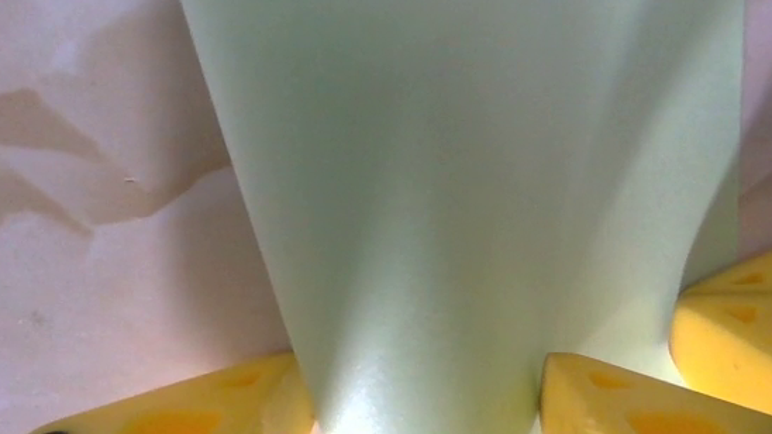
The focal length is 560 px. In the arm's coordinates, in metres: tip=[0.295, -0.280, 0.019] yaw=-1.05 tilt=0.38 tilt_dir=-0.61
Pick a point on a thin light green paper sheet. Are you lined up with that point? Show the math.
Thin light green paper sheet: at (469, 41)
Spot straight below the gripper: (420, 375)
Error right in the picture: about 0.008 m
Error up in the picture: about 0.056 m
Picture right, in the arm's axes = (cos(yaw), sin(yaw)) = (cos(-1.05), sin(-1.05)) = (0.498, -0.867)
Picture up, in the arm's axes = (-sin(yaw), cos(yaw)) = (0.867, 0.498)
Move = error right * picture right + error up * picture up = 0.008 * (0.498, -0.867) + 0.056 * (0.867, 0.498) = (0.053, 0.021) m
Goal = tip + move = (0.295, -0.280) + (0.053, 0.021) = (0.348, -0.259) m
Length of the move = sqrt(0.053^2 + 0.021^2) = 0.057 m
Lined up (within 0.02 m)? 0.057 >= 0.02, so no
